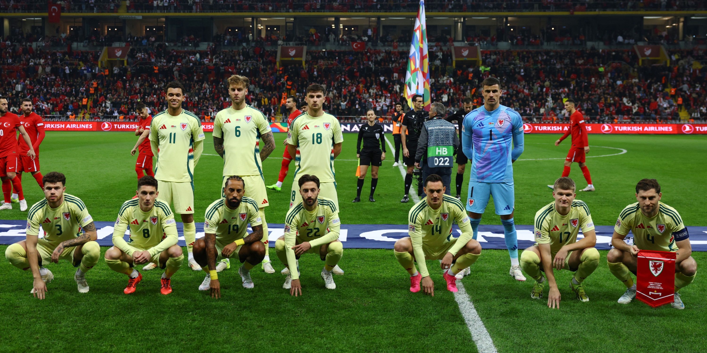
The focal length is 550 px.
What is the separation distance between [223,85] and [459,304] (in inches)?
1649

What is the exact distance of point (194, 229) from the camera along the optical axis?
6.48m

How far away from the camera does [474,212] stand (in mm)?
6383

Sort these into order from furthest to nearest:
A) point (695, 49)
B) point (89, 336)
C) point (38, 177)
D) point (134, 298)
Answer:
point (695, 49)
point (38, 177)
point (134, 298)
point (89, 336)

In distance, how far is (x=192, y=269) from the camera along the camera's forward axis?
21.2ft

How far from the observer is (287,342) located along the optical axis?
14.2 ft

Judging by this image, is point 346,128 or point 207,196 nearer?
point 207,196

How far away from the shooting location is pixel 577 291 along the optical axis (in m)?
5.38

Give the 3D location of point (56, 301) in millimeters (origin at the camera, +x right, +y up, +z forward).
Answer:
(-2798, -1177, 5203)

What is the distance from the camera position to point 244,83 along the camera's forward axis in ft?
20.7

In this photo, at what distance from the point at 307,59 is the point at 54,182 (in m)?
44.7

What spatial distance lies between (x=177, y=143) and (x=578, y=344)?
15.4ft

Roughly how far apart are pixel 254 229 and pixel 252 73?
41872 millimetres

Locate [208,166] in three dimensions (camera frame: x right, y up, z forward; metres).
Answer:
(-4.52, 0.31, 17.22)

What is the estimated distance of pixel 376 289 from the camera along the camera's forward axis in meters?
5.69

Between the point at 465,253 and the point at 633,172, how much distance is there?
41.3ft

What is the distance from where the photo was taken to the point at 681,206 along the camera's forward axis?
10.6m

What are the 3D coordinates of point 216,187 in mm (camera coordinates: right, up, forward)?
(-3218, -263, 12953)

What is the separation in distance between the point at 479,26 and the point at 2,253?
50.7 metres

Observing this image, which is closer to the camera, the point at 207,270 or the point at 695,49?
the point at 207,270

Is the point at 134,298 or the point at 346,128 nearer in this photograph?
the point at 134,298

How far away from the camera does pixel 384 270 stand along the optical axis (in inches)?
251

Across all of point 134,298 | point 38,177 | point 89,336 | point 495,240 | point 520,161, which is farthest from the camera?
point 520,161
